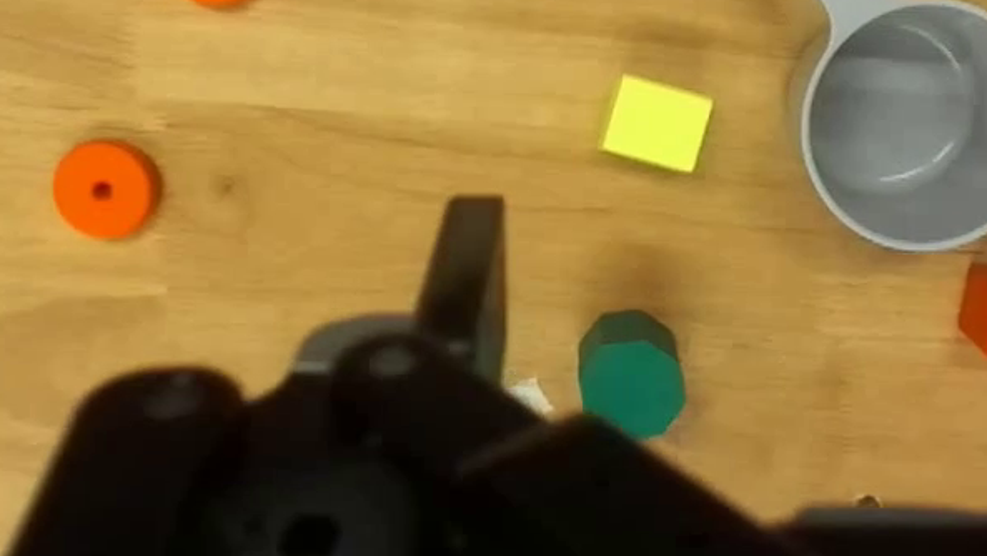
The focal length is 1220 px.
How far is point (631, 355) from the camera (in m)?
0.44
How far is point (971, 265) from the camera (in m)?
0.48
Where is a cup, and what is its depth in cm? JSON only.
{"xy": [917, 92], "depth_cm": 46.5}
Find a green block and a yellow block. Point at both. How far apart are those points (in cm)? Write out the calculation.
Green block: at (629, 347), depth ≈ 43.7 cm
Yellow block: at (658, 114), depth ≈ 43.6 cm
Offset in the image plane ≈ 8.4 cm
Depth offset = 43.7 - 43.6 = 0.1 cm
Total distance = sqrt(offset in the image plane^2 + depth offset^2) = sqrt(8.4^2 + 0.1^2) = 8.4 cm
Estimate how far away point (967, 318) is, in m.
0.47
